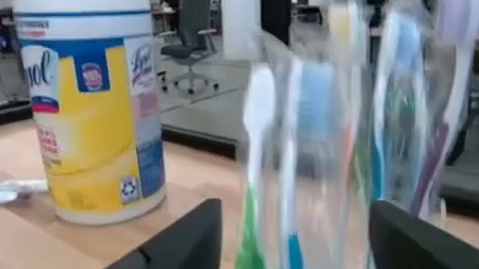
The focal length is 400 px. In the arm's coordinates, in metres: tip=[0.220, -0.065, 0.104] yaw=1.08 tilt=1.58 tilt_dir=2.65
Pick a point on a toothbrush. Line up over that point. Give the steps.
Toothbrush: pixel (259, 98)
Spot straight below the gripper: below the image
Gap right in the image ~ -0.010 m
Gap up in the image ~ 0.058 m
Image right, in the arm's axes = (cos(yaw), sin(yaw)) = (cos(1.08), sin(1.08)) = (0.471, 0.882)
Image up, in the arm's axes = (-sin(yaw), cos(yaw)) = (-0.882, 0.471)
Move = gap right * image right + gap up * image up = -0.010 * (0.471, 0.882) + 0.058 * (-0.882, 0.471) = (-0.056, 0.018) m
Goal = tip + move = (0.220, -0.065) + (-0.056, 0.018) = (0.164, -0.047) m
Length of the move = sqrt((-0.056)**2 + 0.018**2) = 0.059 m
Lined up to begin with (within 0.02 m)? 0.059 >= 0.02, so no
